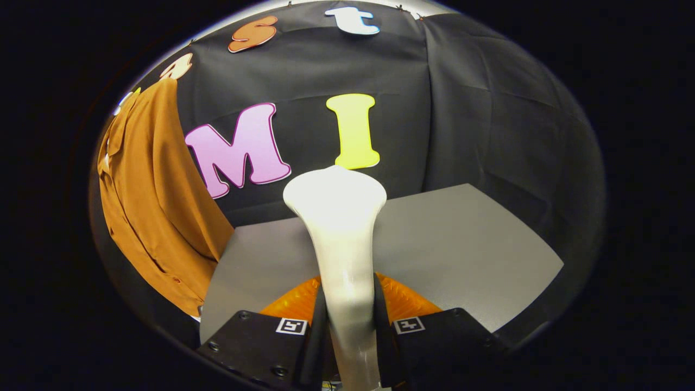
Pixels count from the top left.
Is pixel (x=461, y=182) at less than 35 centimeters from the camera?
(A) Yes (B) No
(B) No
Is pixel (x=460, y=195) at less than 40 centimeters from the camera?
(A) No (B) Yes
(B) Yes
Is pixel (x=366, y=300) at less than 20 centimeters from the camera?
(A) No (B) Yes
(B) Yes
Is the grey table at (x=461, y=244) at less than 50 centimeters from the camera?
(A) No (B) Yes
(B) Yes
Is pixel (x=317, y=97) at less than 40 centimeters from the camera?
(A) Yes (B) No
(B) No
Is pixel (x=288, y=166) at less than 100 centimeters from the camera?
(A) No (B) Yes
(B) Yes
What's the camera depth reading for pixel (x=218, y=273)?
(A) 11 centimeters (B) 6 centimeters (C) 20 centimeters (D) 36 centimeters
(C) 20 centimeters
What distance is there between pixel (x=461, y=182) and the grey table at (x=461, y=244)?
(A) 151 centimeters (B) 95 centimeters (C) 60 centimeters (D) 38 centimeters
(C) 60 centimeters
